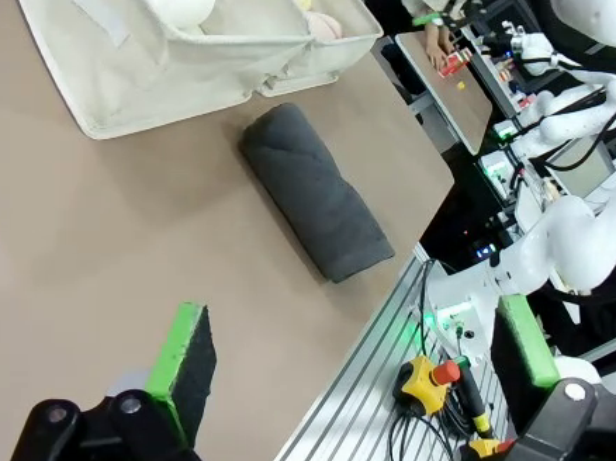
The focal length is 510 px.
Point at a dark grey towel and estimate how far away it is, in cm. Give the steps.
Location: (324, 208)
Opposite edges: (262, 117), (363, 269)
Apparent span = sqrt((363 - 262)^2 + (269 - 117)^2) = 182 px
Actual span ≈ 20.3 cm
Depth = focal length * actual span / apparent span = 510 * 20.3 / 182 = 56.9 cm
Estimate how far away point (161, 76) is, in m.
0.399
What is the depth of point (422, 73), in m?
2.140
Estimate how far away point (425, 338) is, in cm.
99.2
